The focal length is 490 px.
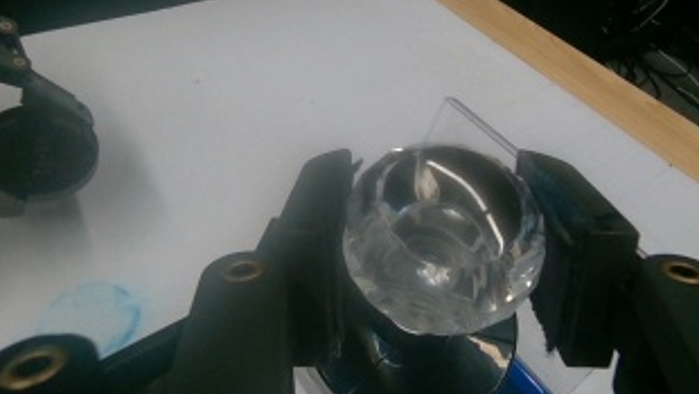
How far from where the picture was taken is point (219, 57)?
0.427 m

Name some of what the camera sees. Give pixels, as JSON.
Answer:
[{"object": "clear faceted knob", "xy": [440, 235]}]

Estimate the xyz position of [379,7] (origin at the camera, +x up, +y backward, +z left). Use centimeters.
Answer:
(19.6, -49.8, -3.2)

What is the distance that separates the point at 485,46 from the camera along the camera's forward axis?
0.456 meters

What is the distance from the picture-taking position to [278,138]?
1.186 ft

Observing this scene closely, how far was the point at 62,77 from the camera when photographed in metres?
0.400

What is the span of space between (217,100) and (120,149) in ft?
0.261

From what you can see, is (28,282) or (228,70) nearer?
(28,282)

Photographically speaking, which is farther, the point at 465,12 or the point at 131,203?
the point at 465,12

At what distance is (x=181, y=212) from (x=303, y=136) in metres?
0.102

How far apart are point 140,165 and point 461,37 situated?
0.308 meters

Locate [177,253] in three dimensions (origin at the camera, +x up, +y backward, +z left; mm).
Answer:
(-32, -295, 99)

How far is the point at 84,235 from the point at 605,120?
15.24 inches

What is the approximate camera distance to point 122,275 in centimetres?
28.4

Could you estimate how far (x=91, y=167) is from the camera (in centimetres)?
27.5

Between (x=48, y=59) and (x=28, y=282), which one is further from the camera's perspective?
(x=48, y=59)

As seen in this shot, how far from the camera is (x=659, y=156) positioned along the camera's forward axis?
36.2 cm

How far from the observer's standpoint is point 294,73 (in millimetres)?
415
